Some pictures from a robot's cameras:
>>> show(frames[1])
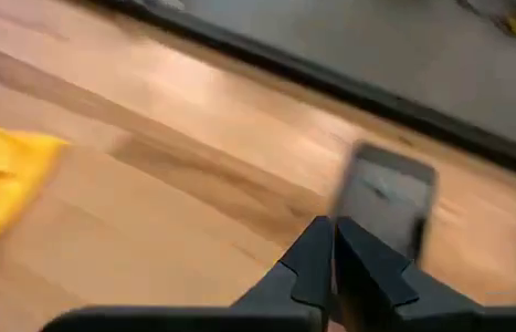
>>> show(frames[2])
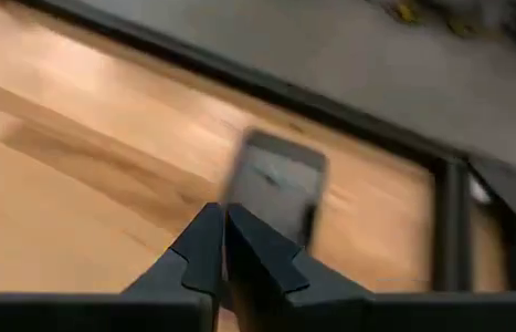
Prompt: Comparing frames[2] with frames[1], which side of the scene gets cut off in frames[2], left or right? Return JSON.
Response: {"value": "left"}

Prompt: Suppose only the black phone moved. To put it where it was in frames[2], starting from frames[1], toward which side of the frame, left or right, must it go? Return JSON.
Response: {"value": "left"}

